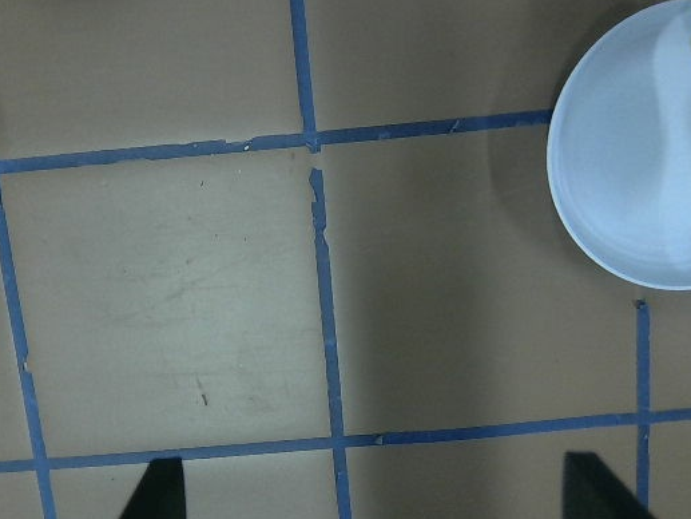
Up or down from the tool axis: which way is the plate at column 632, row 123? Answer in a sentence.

In the gripper's own frame, the vertical direction toward the plate at column 632, row 123 is up.

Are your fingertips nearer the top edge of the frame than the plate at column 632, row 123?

No.

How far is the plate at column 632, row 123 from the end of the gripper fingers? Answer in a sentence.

The plate at column 632, row 123 lies roughly 0.384 meters from the fingertips.

